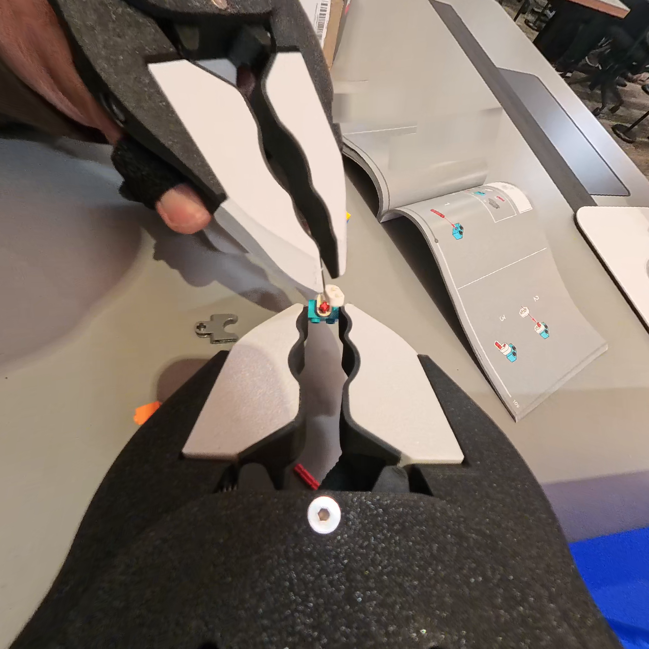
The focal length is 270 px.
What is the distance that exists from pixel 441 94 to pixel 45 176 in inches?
16.21

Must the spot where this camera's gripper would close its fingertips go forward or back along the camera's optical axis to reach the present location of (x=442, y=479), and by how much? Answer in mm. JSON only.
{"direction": "back", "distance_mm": 85}

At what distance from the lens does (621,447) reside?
0.194 metres

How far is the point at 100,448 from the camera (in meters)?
0.127

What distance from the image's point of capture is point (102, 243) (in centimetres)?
16.6

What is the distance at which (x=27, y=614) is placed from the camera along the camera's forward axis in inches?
4.03

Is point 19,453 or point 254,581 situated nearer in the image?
point 254,581

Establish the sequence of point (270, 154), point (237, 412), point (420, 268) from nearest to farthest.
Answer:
point (237, 412) → point (270, 154) → point (420, 268)

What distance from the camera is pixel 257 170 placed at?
10.2 cm

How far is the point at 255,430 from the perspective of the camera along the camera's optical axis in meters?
0.069

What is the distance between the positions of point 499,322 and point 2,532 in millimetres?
289

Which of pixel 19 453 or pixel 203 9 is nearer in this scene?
pixel 203 9

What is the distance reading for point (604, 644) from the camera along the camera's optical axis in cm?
4.0

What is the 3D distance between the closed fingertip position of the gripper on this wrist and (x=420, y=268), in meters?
0.112

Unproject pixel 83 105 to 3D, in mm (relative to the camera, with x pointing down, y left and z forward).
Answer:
(-83, 91, 103)

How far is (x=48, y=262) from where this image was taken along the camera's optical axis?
154 millimetres

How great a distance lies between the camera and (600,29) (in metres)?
2.309

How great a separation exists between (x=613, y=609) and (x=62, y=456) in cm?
22.3

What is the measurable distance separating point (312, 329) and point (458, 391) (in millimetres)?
107

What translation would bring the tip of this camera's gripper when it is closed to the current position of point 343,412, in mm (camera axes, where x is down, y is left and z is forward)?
(32, -5, -70)

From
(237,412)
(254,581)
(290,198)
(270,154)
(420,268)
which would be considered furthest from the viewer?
(420,268)

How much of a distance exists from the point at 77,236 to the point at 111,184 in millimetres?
46

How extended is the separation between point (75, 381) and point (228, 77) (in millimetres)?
158

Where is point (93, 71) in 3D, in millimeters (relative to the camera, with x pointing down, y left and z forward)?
(-70, 64, 75)

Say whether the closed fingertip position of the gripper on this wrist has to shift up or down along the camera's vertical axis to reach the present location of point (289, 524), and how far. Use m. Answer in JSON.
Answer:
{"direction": "down", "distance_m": 0.044}

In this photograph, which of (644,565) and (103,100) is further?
(644,565)

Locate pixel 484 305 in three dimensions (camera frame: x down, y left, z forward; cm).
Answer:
(-1.4, -11.8, 20.1)
